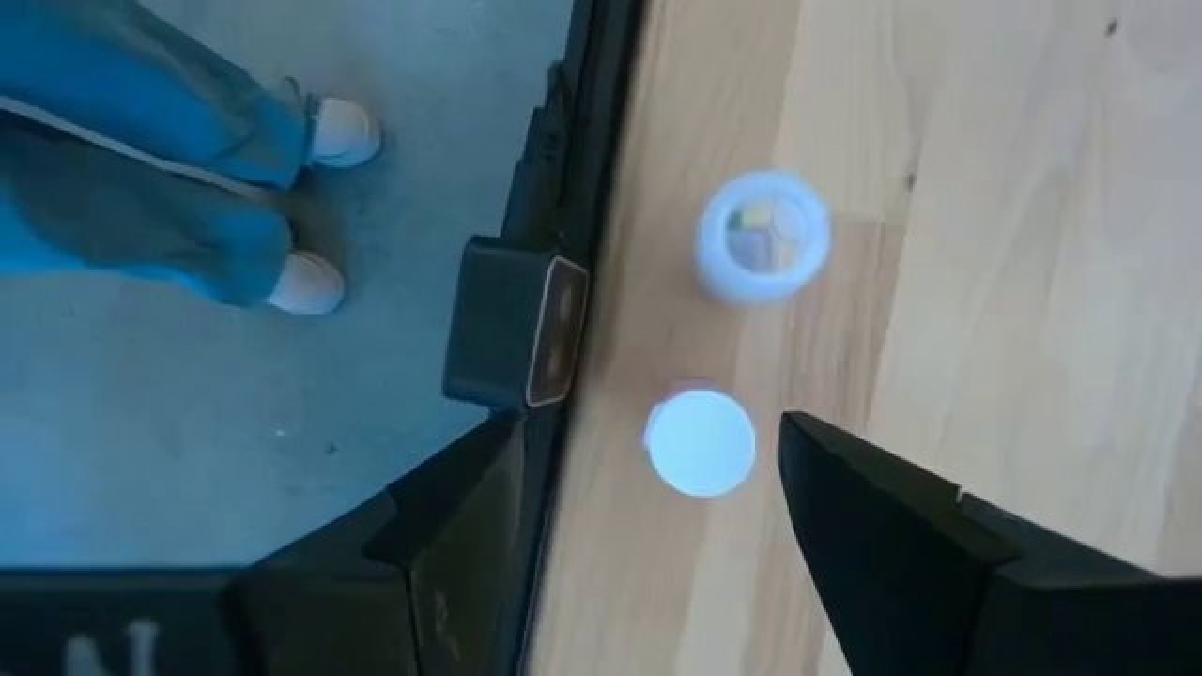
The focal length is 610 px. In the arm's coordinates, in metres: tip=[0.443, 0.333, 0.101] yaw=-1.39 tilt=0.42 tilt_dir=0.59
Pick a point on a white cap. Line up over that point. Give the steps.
White cap: pixel (699, 438)
Spot straight below the gripper: (670, 415)
Error right in the image: about 0.007 m
Error up in the image: about -0.005 m
Image right, in the arm's axes = (cos(yaw), sin(yaw)) = (cos(-1.39), sin(-1.39)) = (0.180, -0.984)
Image up, in the arm's axes = (-sin(yaw), cos(yaw)) = (0.984, 0.180)
Move = error right * image right + error up * image up = 0.007 * (0.180, -0.984) + (-0.005) * (0.984, 0.180) = (-0.004, -0.008) m
New position = tip + move = (0.443, 0.333) + (-0.004, -0.008) = (0.439, 0.325) m
Length of the move = sqrt((-0.004)^2 + (-0.008)^2) = 0.009 m
Lined up to begin with (within 0.02 m)? 0.009 < 0.02, so yes
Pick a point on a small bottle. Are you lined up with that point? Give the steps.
Small bottle: pixel (765, 218)
Spot straight below the gripper: (670, 415)
Error right in the image: about 0.023 m
Error up in the image: about 0.048 m
Image right, in the arm's axes = (cos(yaw), sin(yaw)) = (cos(-1.39), sin(-1.39)) = (0.180, -0.984)
Image up, in the arm's axes = (-sin(yaw), cos(yaw)) = (0.984, 0.180)
Move = error right * image right + error up * image up = 0.023 * (0.180, -0.984) + 0.048 * (0.984, 0.180) = (0.051, -0.014) m
New position = tip + move = (0.443, 0.333) + (0.051, -0.014) = (0.494, 0.319) m
Length of the move = sqrt(0.051^2 + (-0.014)^2) = 0.053 m
Lined up (within 0.02 m)? 0.053 >= 0.02, so no
